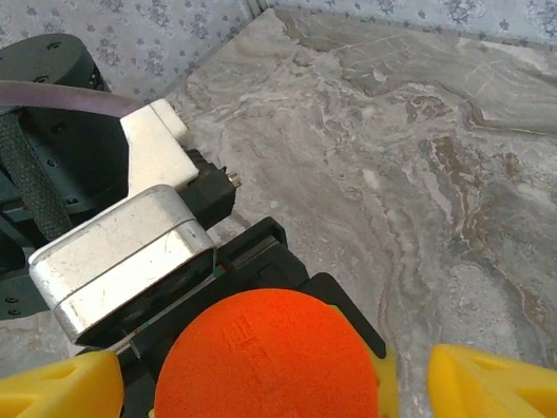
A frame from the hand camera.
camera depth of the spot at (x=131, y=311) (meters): 0.107
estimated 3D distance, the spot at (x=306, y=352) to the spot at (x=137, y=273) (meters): 0.044
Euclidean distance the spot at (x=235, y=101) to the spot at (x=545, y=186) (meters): 0.432
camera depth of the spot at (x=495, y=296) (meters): 0.342
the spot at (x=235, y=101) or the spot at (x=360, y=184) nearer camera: spot at (x=360, y=184)
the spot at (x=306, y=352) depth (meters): 0.093
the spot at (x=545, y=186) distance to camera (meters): 0.385
